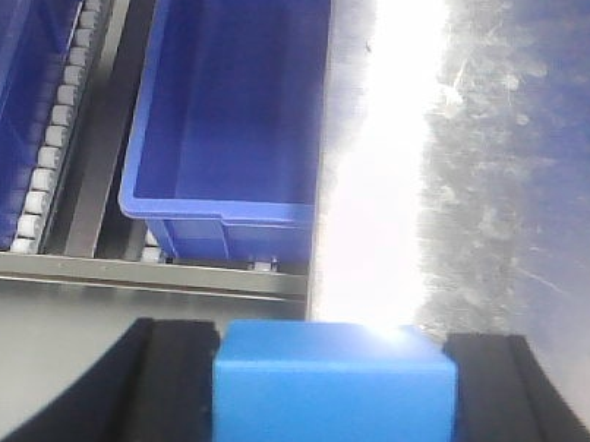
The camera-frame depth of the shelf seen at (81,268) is 906 mm.
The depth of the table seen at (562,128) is 327 mm.
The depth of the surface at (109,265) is 913 mm.
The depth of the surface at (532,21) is 368 mm.
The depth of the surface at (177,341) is 108 mm.
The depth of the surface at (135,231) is 966 mm.
